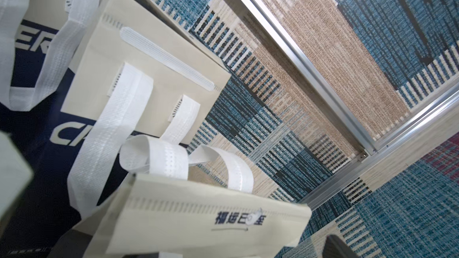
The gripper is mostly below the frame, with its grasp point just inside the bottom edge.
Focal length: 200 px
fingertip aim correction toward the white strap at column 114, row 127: 9.7 centimeters to the left; 2.6 centimeters up
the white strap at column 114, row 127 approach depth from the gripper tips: 7.5 centimeters
